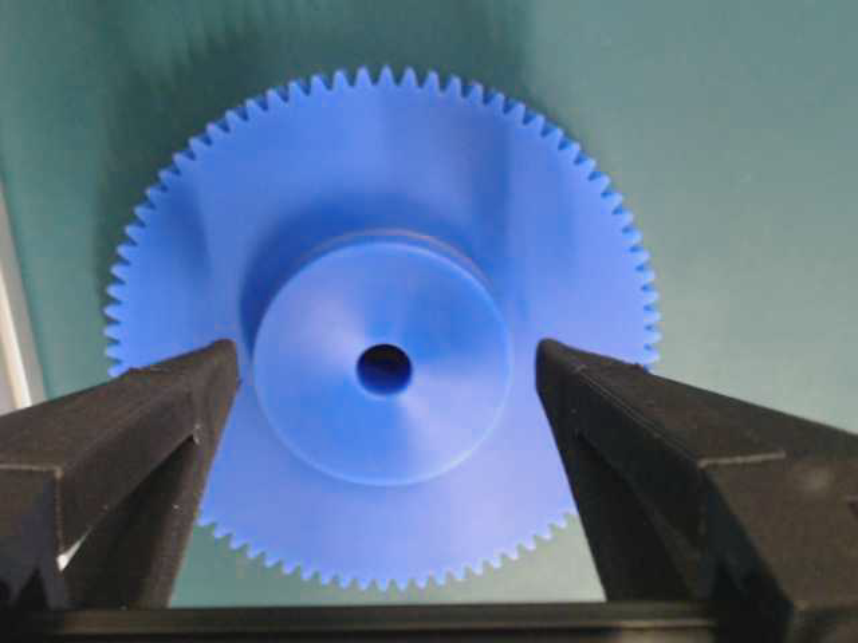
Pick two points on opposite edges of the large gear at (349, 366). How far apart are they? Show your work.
True span ≈ 12.2 cm
Endpoints: (249, 550), (497, 95)
Span in pixels = sqrt((497 - 249)^2 + (550 - 95)^2) = 518 px
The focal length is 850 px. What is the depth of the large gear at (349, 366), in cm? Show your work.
Depth = focal length * true span / span in pixels = 850 * 12.2 / 518 = 20.0 cm
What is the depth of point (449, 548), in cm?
21.0
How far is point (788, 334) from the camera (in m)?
0.210
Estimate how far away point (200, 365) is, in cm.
14.3
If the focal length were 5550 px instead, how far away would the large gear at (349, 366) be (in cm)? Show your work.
Depth = focal length * true span / span in pixels = 5550 * 12.2 / 518 = 130.7 cm
